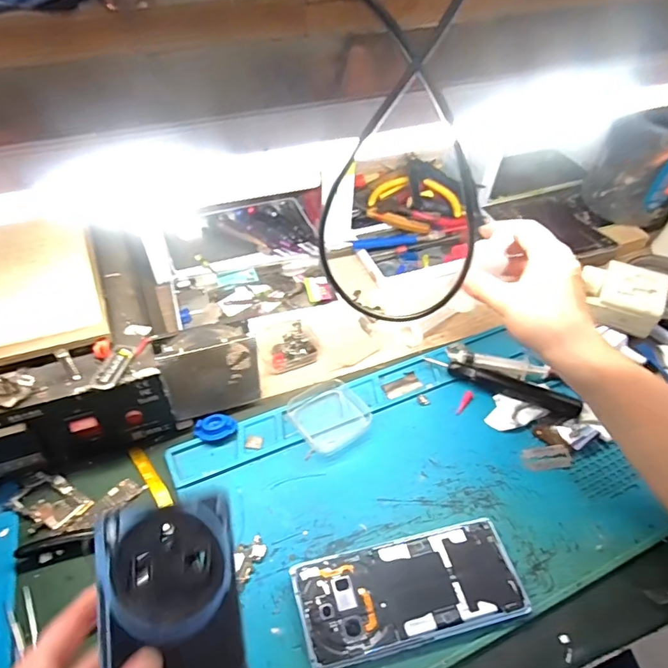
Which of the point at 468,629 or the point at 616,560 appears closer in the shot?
the point at 468,629

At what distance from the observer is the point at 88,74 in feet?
0.800

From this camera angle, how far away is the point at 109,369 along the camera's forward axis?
0.356m

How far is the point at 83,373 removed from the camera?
357 millimetres

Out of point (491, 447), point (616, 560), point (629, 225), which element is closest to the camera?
point (616, 560)

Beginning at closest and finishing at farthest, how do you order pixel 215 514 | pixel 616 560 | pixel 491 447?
pixel 215 514, pixel 616 560, pixel 491 447

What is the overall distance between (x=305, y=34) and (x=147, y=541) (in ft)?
0.885

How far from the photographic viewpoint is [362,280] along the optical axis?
1.933 ft

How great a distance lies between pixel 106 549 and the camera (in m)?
0.231

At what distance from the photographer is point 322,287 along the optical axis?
563mm

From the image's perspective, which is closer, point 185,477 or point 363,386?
point 185,477

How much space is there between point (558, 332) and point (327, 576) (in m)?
0.258

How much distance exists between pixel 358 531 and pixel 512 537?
0.124m

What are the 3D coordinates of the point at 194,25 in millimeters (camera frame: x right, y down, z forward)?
(-66, -141, 252)

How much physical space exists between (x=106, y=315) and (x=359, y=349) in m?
0.244

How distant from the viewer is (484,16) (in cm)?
37.9

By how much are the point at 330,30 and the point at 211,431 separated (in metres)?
0.299

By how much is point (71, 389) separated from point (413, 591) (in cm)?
29.3

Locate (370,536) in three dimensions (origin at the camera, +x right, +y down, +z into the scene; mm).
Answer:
(30, 164, 360)

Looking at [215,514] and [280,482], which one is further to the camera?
[280,482]

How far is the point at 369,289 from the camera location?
57.6cm

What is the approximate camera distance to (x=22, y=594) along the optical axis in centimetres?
31.6

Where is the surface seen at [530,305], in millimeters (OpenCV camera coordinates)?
(160, -19, 403)
